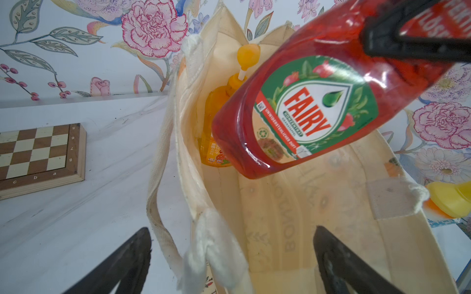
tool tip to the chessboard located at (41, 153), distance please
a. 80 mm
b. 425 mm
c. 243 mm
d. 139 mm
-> b. 425 mm
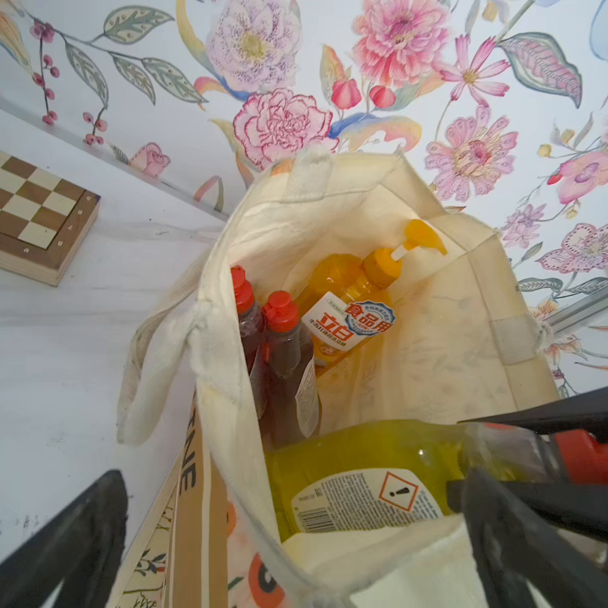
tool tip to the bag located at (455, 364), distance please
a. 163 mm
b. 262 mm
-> b. 262 mm
